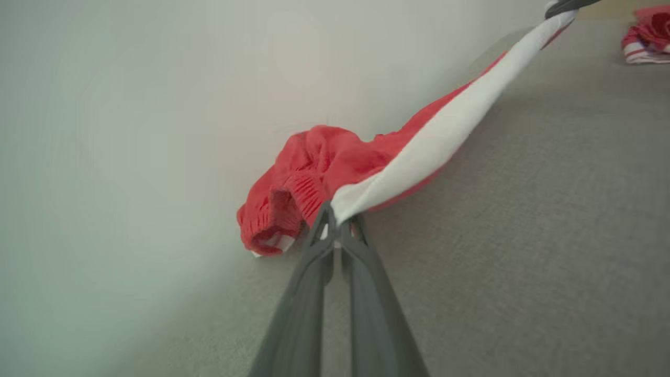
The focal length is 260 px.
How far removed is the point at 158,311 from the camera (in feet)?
1.017

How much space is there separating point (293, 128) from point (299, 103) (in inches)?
1.34

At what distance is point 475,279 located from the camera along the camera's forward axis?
0.465 feet

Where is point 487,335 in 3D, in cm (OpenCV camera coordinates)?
(7.3, 7.4, 12.0)

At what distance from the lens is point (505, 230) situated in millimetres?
157

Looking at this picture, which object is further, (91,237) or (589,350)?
(91,237)

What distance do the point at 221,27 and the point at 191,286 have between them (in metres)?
0.313

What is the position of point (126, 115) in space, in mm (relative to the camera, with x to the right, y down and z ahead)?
(-197, -63, 236)

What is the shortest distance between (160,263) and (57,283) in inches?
3.62

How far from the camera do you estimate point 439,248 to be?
16.4cm

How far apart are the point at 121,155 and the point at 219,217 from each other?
0.413 ft

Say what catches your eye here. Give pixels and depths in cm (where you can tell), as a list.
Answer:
- pale wall (131, 105): 23.6 cm
- ribbed cuff (272, 225)

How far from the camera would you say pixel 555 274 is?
0.129 m

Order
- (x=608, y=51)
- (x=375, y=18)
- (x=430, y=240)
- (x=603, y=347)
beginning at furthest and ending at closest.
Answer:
(x=375, y=18) > (x=608, y=51) > (x=430, y=240) > (x=603, y=347)

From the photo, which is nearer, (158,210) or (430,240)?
(430,240)

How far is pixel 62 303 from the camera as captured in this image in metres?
0.243

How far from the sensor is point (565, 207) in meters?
0.155

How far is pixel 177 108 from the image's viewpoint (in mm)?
261
